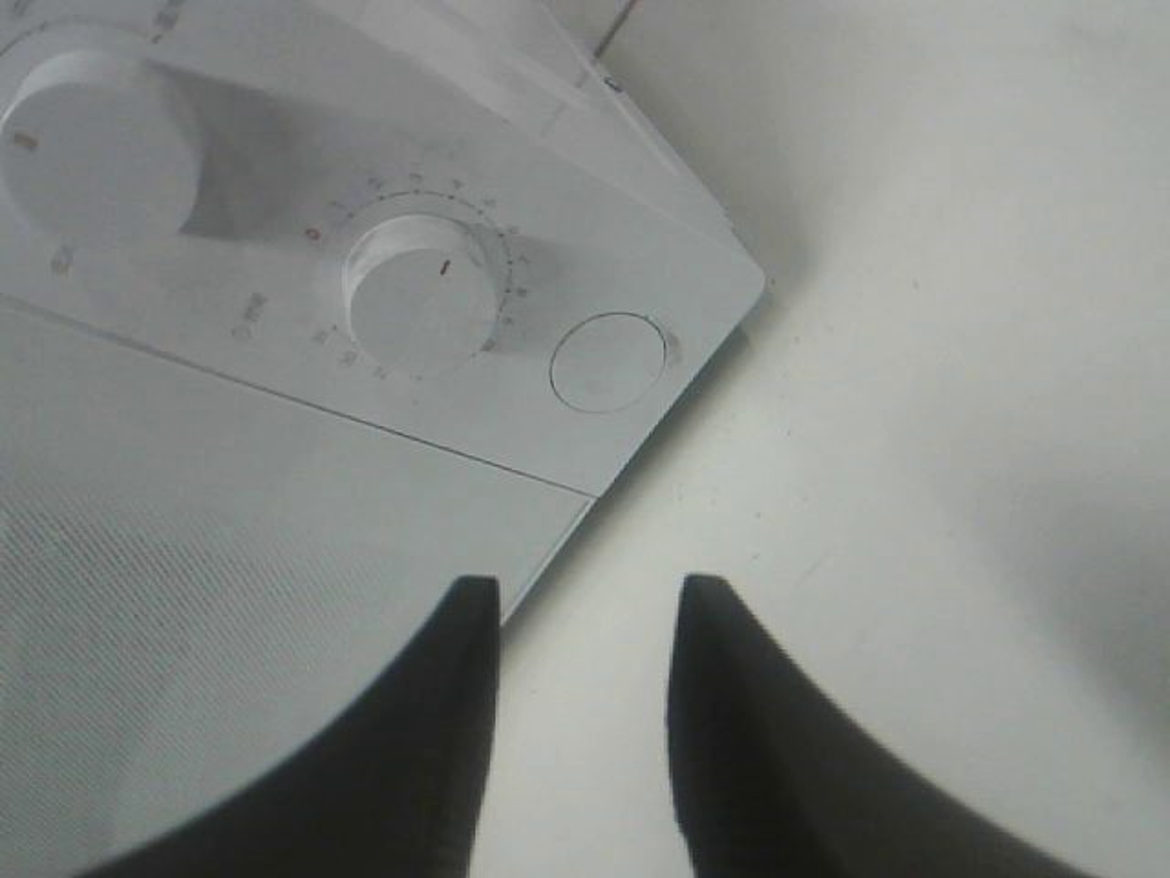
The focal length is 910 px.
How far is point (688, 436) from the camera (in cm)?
29.7
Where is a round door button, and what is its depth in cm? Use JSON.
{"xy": [613, 359], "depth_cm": 26.5}
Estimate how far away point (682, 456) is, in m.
0.30
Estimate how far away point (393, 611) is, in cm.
30.7
